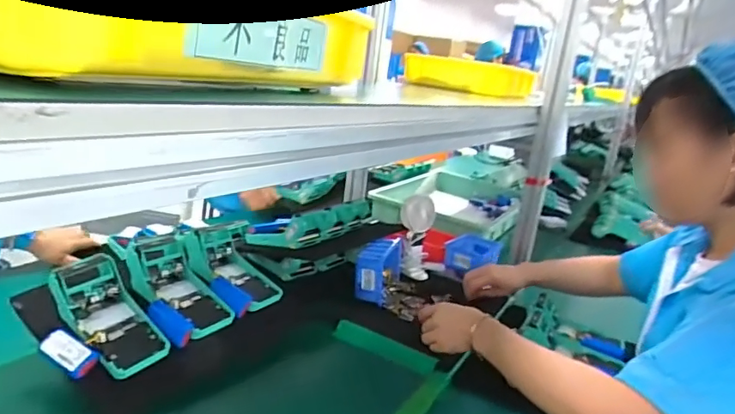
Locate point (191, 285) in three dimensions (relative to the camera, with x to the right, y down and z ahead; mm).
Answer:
(-267, 120, 779)

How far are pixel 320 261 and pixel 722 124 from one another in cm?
72.1

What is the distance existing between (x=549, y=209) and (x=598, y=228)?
1.039 feet

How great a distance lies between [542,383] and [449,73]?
0.83 m

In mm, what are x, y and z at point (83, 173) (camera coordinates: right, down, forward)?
(-136, -16, 245)

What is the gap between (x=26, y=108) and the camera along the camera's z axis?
21.4 cm

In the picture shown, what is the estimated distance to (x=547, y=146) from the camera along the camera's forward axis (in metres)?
1.03

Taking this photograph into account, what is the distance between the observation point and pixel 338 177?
1.45 meters

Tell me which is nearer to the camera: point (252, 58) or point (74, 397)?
point (252, 58)

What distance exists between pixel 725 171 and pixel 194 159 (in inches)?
24.00

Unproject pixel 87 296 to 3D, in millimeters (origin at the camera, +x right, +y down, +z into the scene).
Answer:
(-367, 118, 671)

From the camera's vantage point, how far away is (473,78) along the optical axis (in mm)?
1245

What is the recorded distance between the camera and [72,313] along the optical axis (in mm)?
661

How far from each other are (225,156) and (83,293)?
1.545 ft

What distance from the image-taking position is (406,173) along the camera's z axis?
5.961ft

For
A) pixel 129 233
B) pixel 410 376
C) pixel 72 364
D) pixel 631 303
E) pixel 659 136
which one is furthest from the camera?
pixel 129 233

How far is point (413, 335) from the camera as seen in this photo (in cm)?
87.3

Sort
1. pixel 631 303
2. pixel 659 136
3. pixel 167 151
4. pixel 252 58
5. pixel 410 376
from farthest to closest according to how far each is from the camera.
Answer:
1. pixel 631 303
2. pixel 410 376
3. pixel 659 136
4. pixel 252 58
5. pixel 167 151

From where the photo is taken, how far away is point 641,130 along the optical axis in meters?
0.69

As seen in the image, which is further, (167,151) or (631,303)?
(631,303)

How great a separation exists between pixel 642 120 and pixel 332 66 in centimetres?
45.8

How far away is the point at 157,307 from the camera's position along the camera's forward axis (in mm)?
692

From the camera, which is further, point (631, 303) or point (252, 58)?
point (631, 303)
